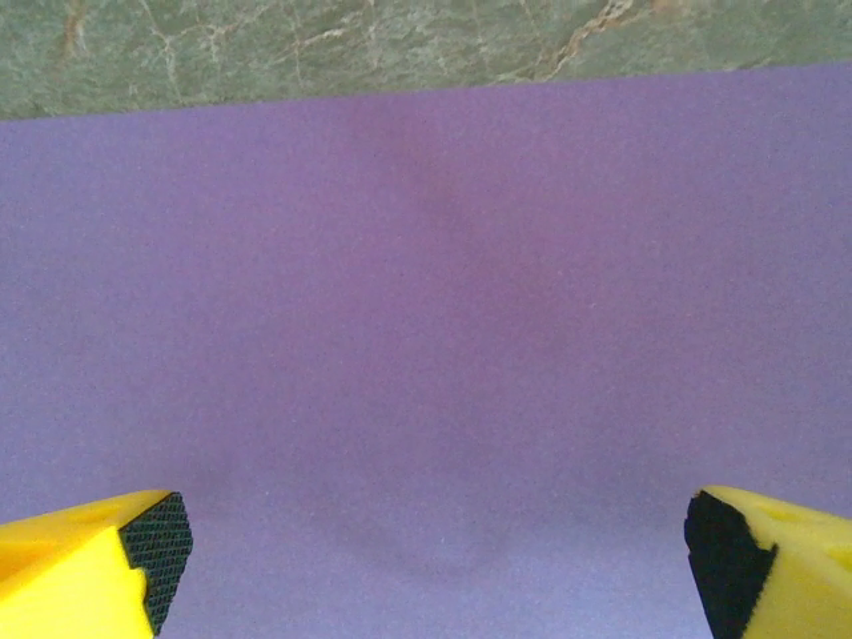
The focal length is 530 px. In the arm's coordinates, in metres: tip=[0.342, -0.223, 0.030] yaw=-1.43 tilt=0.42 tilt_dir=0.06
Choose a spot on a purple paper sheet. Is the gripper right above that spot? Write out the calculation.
Purple paper sheet: pixel (435, 346)
Spot straight below the gripper: (424, 482)
Error right in the picture ≈ 0.003 m
Error up in the picture ≈ 0.029 m
Picture right, in the arm's axes = (cos(yaw), sin(yaw)) = (cos(-1.43), sin(-1.43)) = (0.140, -0.990)
Picture up, in the arm's axes = (-sin(yaw), cos(yaw)) = (0.990, 0.140)
Move = error right × picture right + error up × picture up = 0.003 × (0.140, -0.990) + 0.029 × (0.990, 0.140) = (0.029, 0.001) m
Goal = tip + move = (0.342, -0.223) + (0.029, 0.001) = (0.371, -0.222) m
Length of the move = √(0.029² + 0.001²) = 0.029 m
Lined up (within 0.02 m)? 0.029 ≥ 0.02, so no
